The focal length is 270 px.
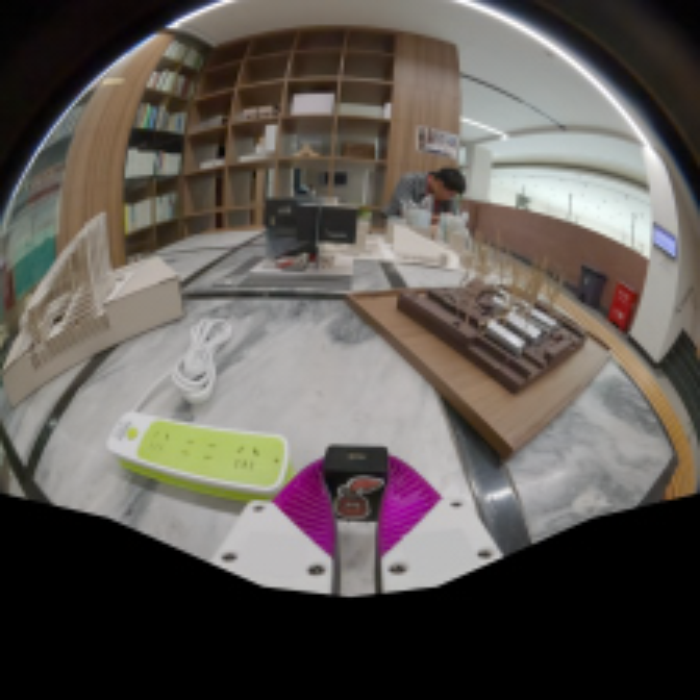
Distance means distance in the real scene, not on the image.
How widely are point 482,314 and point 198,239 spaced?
155.6cm

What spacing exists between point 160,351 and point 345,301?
1.222 feet

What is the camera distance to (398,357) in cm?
40.1

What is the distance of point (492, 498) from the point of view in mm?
203

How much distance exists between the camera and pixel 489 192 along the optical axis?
217.67 inches

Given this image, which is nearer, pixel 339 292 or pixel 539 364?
pixel 539 364

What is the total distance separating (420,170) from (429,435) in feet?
8.890

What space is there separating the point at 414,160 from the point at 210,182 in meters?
2.490

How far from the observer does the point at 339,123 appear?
2.093 m

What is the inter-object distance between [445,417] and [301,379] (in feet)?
0.600

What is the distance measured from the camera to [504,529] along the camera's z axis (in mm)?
171

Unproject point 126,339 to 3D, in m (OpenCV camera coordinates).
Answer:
(-0.426, -0.020, 0.385)

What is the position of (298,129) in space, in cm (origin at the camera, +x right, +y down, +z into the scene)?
(-58.1, -245.2, 225.4)

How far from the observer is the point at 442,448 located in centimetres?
26.0

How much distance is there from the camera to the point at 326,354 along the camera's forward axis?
0.397 metres

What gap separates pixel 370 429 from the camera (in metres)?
0.280

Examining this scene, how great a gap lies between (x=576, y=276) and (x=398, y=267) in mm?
4678

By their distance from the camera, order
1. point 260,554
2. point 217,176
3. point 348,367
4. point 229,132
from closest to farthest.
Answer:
point 260,554
point 348,367
point 229,132
point 217,176

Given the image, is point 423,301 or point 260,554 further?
point 423,301

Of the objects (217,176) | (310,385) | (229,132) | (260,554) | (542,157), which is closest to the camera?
(260,554)

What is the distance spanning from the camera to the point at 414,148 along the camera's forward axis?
6.762 feet

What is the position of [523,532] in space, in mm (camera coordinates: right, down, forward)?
(157, 166, 163)
